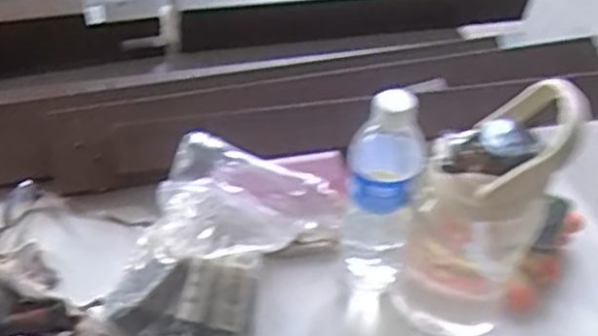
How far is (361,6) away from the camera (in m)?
1.18

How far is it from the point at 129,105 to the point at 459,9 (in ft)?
2.01

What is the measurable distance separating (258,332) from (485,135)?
0.920 ft

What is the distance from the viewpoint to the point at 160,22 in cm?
102.6

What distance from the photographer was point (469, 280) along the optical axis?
682 millimetres

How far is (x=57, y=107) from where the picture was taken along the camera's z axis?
0.86 m

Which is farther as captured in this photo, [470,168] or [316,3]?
[316,3]

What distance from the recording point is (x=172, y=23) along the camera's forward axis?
40.82 inches

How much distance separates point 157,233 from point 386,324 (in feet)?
0.80

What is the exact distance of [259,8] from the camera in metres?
1.11

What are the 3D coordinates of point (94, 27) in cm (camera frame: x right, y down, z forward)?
(-27.3, -18.8, 99.0)

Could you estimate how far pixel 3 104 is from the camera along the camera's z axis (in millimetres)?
877

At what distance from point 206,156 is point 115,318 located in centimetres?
19.8

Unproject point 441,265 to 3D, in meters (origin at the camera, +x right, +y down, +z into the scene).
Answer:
(0.128, 0.088, 0.672)

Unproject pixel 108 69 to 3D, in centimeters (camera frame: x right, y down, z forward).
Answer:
(-26.6, -13.8, 102.9)

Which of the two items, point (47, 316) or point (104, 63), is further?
point (104, 63)

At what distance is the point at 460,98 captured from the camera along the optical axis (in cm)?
96.3

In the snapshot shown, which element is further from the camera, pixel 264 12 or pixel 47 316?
pixel 264 12

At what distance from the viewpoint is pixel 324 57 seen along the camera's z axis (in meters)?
1.01

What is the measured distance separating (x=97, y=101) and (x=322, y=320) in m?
0.38

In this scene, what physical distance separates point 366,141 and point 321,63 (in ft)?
1.10

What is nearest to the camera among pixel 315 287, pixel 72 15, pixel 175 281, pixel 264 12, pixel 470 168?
pixel 470 168

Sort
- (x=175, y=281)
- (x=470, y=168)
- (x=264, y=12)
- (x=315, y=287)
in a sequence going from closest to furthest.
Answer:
(x=470, y=168) < (x=175, y=281) < (x=315, y=287) < (x=264, y=12)
